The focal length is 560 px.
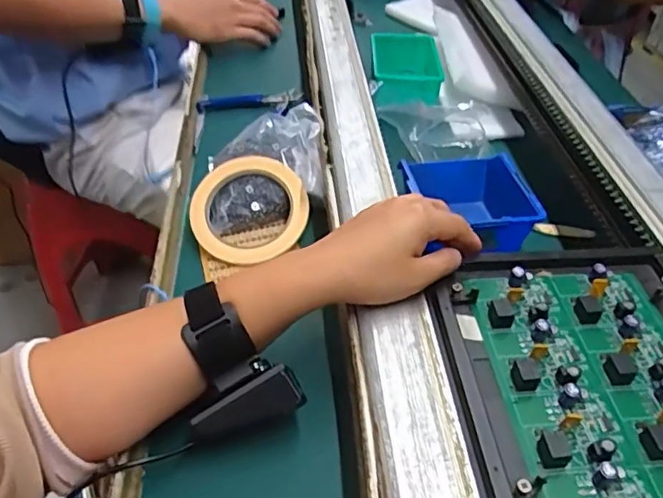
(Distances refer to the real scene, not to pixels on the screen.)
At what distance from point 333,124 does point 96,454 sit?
0.356m

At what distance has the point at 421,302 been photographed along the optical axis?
0.391m

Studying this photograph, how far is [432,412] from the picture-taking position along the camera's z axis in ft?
1.053

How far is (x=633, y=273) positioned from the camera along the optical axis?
432mm

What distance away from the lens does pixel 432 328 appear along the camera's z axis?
1.239 feet

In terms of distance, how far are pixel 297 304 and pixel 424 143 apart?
0.451m

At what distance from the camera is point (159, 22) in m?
0.763

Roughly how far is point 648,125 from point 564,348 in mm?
451

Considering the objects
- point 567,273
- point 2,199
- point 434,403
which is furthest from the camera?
point 2,199

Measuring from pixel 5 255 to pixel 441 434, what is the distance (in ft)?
5.001

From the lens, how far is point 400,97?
2.535 ft

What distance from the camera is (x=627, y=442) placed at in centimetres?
32.3

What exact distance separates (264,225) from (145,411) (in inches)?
8.98

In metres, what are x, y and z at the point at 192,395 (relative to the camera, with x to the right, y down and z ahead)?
(-0.087, 0.093, 0.356)

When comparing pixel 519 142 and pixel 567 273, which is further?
pixel 519 142

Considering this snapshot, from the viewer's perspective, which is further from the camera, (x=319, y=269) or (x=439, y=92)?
(x=439, y=92)

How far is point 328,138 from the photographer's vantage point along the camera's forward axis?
546 mm

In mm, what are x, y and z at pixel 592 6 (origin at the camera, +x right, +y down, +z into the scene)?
(501, -465, 1089)

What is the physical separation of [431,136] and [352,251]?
0.430 m

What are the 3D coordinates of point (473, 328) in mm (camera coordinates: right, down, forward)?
(97, 54, 383)

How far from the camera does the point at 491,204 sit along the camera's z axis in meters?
0.677

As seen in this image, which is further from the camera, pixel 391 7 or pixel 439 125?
pixel 391 7

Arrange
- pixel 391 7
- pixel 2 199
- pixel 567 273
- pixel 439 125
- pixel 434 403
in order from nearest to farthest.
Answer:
1. pixel 434 403
2. pixel 567 273
3. pixel 439 125
4. pixel 391 7
5. pixel 2 199
